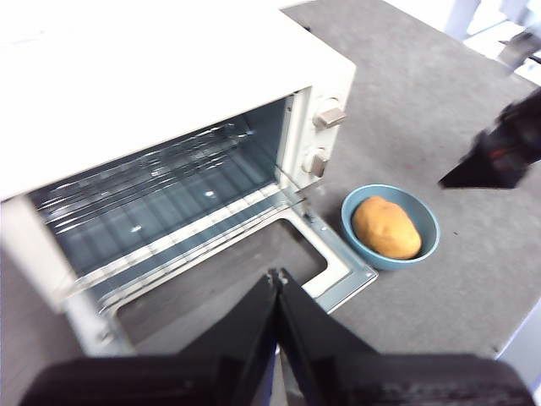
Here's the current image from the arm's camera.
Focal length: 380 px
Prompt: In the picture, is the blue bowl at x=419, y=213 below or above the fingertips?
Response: In the picture, the blue bowl at x=419, y=213 is above the fingertips.

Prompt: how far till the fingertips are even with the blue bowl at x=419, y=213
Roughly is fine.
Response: Something like 36 cm.

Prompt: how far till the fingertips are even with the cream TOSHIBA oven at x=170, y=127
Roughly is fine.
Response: Something like 22 cm.

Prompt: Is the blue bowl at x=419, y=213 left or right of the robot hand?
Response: Right for the blue bowl at x=419, y=213.

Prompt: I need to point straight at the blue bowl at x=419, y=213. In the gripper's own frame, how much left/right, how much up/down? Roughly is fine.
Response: The gripper should go 19 cm to the right and 12 cm down.

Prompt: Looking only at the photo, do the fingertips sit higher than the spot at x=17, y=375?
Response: Yes.

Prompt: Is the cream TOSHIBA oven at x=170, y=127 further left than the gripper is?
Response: yes

